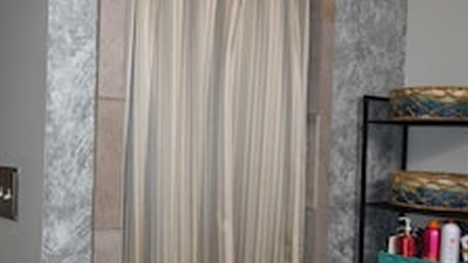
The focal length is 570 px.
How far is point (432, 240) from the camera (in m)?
2.088
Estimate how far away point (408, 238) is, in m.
2.174
